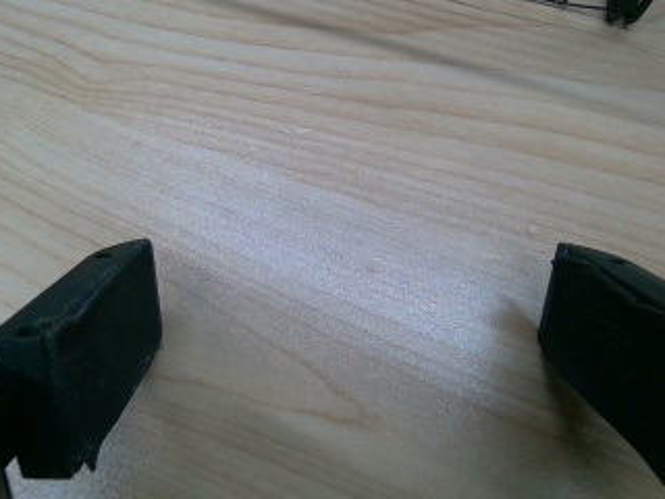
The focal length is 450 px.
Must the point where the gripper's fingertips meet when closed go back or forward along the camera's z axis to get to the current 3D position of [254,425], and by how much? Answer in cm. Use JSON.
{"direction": "back", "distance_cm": 2.2}

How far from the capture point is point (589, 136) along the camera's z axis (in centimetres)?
12.9

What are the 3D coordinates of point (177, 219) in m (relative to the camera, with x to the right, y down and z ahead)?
(-0.039, -0.008, 0.111)

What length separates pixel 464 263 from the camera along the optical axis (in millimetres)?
110

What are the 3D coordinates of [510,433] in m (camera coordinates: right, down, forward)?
(0.036, 0.037, 0.093)

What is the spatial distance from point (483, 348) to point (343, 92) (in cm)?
8.0

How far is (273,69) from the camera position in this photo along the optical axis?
0.443 ft

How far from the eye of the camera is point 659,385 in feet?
0.217

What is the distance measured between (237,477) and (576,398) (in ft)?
0.235

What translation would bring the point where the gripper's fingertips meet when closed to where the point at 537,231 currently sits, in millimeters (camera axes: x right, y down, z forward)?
(48, -13, 2)

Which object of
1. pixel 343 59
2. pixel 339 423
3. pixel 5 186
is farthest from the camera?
pixel 343 59

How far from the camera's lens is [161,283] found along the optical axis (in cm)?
10.3

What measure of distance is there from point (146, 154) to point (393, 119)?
0.069m

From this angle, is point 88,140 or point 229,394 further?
point 88,140

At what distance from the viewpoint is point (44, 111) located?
124 mm

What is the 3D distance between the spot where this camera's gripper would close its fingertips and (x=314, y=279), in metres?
0.010

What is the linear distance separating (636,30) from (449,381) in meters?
0.133

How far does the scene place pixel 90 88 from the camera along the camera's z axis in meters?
0.129

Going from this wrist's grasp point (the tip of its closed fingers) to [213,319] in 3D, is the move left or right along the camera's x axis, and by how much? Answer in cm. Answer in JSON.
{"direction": "left", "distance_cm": 3.0}

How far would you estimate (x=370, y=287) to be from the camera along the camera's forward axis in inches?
4.16

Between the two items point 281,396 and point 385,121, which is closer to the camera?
point 281,396

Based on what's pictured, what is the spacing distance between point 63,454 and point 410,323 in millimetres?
70

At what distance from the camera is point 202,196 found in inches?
4.50

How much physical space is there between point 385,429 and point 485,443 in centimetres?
2.0

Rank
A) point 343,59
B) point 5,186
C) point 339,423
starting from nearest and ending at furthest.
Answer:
point 339,423 < point 5,186 < point 343,59

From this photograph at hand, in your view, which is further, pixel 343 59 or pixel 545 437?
pixel 343 59

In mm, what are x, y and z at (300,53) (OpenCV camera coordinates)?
(-10, -61, 139)
